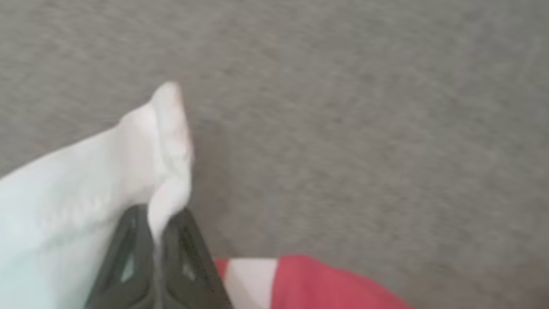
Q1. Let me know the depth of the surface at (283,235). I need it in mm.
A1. The depth is 119 mm.

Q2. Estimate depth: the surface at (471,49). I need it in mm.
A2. The surface at (471,49) sits about 154 mm away.

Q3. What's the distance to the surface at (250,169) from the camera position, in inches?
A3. Its depth is about 4.8 in.

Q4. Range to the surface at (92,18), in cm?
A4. The surface at (92,18) sits about 12.8 cm away.

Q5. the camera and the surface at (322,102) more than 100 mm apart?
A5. yes

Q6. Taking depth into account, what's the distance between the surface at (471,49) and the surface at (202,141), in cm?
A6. I get 8.4 cm.

